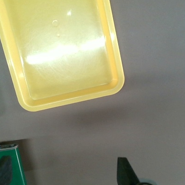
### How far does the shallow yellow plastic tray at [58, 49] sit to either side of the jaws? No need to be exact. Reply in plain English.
Estimate: 3 centimetres to the left.

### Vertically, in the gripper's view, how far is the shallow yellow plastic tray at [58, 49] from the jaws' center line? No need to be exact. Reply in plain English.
You need 14 centimetres up.

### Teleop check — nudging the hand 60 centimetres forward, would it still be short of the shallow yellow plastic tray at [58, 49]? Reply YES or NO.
NO

